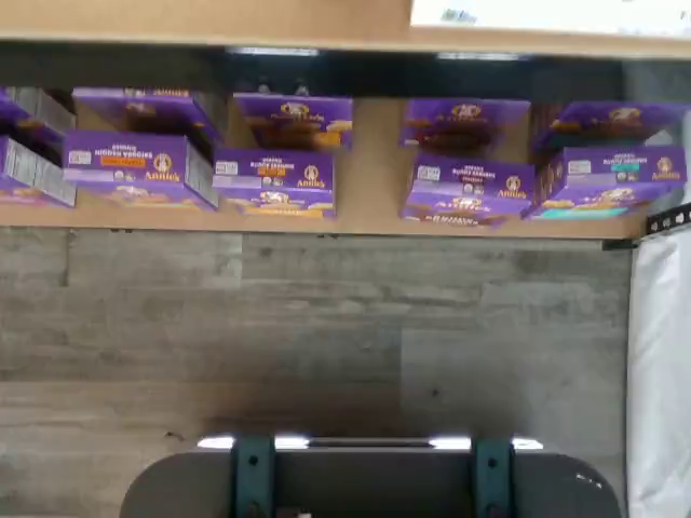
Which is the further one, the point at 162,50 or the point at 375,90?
the point at 375,90

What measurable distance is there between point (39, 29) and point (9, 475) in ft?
2.937

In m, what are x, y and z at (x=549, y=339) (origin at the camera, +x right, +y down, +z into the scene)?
(0.299, 0.105, 1.004)

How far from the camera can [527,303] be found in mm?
1008

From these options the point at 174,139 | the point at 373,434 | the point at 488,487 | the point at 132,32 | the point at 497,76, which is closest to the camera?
the point at 132,32

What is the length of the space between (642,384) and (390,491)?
512 mm

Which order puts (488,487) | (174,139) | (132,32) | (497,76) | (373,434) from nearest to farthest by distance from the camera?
(132,32) → (497,76) → (488,487) → (174,139) → (373,434)

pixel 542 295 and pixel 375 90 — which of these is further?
pixel 542 295

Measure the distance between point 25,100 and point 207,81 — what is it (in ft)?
1.894

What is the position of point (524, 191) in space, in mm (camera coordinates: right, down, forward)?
(194, -91, 748)

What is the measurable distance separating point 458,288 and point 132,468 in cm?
56.5

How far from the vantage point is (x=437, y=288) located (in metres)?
1.009

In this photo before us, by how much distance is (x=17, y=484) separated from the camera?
985mm

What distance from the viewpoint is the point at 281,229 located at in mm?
951

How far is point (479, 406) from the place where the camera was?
3.268ft

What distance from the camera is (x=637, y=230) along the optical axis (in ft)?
3.158

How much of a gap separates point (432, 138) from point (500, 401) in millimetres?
411

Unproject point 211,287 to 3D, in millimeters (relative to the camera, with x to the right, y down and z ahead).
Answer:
(-223, 26, 1009)

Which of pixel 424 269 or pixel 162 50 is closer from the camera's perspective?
pixel 162 50

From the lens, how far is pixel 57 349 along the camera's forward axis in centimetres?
100.1

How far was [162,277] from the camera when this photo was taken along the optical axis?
3.314ft

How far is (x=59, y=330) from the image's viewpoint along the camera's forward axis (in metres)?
1.003

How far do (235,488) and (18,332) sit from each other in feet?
1.803
